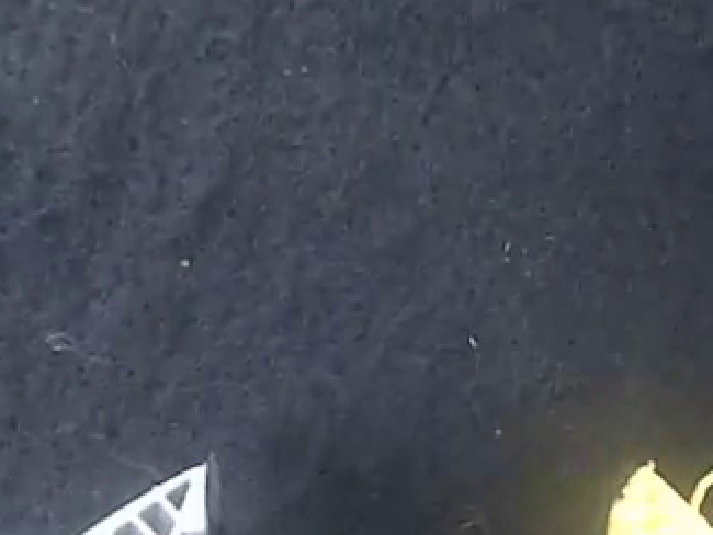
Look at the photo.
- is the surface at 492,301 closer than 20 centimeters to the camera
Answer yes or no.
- yes
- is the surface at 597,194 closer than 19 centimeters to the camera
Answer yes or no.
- yes
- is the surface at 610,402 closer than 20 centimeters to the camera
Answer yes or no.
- yes
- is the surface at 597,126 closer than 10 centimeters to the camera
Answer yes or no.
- no
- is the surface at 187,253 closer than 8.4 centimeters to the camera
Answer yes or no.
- no
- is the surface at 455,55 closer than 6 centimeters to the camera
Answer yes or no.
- no
